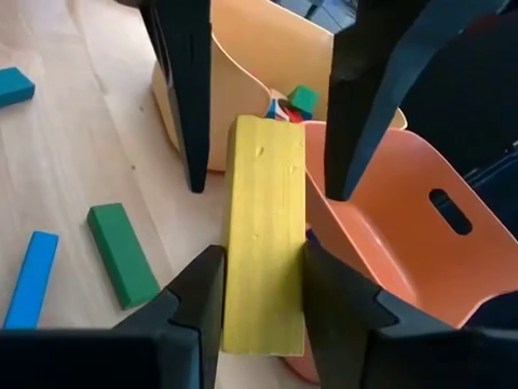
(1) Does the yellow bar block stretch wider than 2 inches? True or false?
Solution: False.
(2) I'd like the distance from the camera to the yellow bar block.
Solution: The camera is 4.2 inches from the yellow bar block.
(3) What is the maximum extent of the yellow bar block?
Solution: Estimated 2.8 inches.
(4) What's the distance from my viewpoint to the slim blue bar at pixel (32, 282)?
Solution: It's 7.4 inches away.
